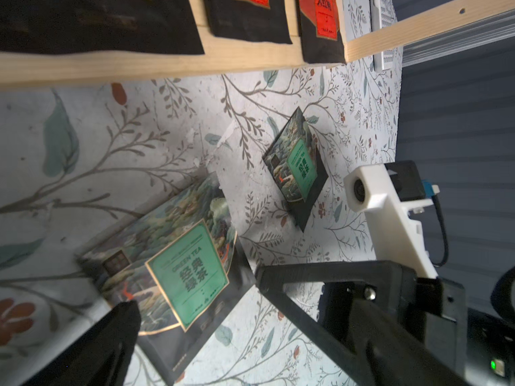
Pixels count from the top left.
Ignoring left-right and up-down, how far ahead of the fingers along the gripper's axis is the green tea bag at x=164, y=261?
2.7cm
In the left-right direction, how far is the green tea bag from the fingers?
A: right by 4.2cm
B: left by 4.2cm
B
